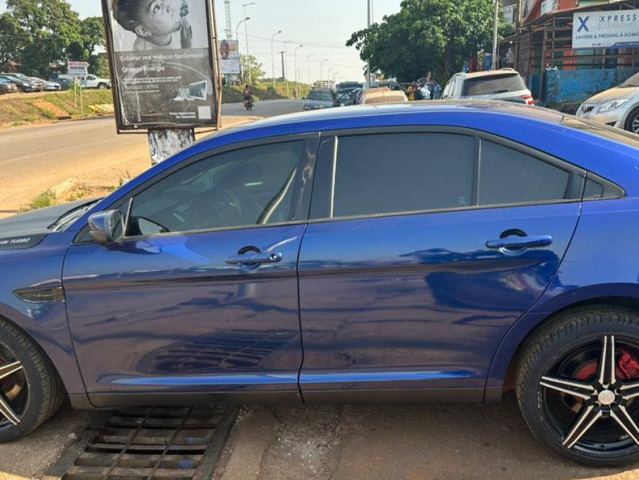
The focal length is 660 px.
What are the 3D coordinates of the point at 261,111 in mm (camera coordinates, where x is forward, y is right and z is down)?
(47334, -4087, -9075)

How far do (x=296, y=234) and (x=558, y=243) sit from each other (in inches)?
44.6

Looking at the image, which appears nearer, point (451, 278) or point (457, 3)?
point (451, 278)

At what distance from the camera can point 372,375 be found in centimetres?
300

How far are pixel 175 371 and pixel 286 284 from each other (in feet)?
2.41

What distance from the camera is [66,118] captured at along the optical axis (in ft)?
143

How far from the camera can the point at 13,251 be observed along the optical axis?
3.29 m

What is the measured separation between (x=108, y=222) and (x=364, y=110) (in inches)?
52.6

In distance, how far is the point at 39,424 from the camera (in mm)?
3411

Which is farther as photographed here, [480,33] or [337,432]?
[480,33]

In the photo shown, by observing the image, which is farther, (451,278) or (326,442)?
(326,442)

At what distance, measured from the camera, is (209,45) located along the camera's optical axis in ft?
23.5

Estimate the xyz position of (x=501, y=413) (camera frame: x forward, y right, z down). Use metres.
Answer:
(3.49, 0.98, 0.93)

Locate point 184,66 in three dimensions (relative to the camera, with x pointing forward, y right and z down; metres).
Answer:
(7.27, -1.46, -1.88)

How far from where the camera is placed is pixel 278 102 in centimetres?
7125

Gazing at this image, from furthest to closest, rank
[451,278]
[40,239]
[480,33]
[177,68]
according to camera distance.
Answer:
[480,33], [177,68], [40,239], [451,278]

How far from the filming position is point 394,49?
34.8m

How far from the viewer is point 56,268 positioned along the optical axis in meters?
3.17

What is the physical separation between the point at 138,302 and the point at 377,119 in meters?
1.40

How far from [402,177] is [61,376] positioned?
1930mm

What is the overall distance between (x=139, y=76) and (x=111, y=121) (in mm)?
31191

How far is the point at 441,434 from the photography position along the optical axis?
10.9 feet

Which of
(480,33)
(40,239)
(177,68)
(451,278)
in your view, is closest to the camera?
(451,278)
